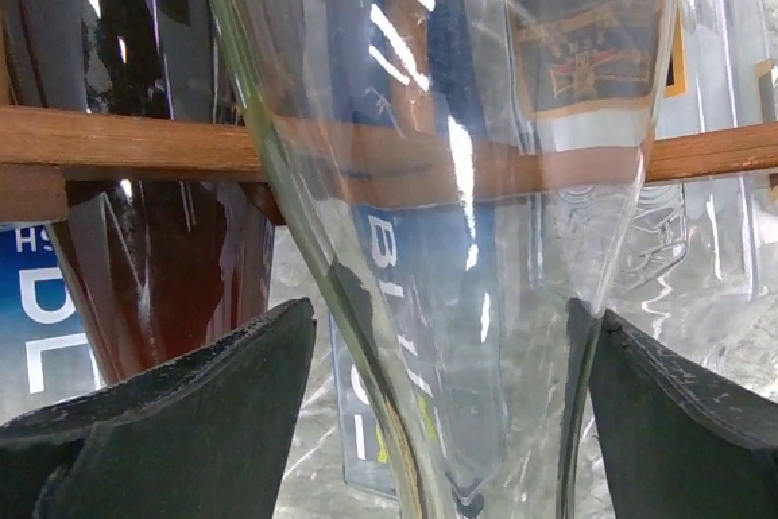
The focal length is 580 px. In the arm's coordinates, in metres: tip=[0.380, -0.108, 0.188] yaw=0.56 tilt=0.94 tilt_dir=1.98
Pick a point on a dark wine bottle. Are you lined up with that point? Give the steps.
Dark wine bottle: at (165, 243)
Going straight down, the gripper lands at: (448, 315)
Gap right in the picture ~ -0.074 m
Gap up in the picture ~ 0.018 m
Picture right, in the arm's axes = (cos(yaw), sin(yaw)) = (cos(0.56), sin(0.56)) = (0.847, 0.531)
Picture up, in the arm's axes = (-sin(yaw), cos(yaw)) = (-0.531, 0.847)
Move = gap right * picture right + gap up * picture up = -0.074 * (0.847, 0.531) + 0.018 * (-0.531, 0.847) = (-0.072, -0.024) m
New position = tip + move = (0.380, -0.108) + (-0.072, -0.024) = (0.308, -0.132) m
Distance to move = sqrt((-0.072)**2 + (-0.024)**2) = 0.076 m
Lined up (within 0.02 m)? 0.076 >= 0.02, so no
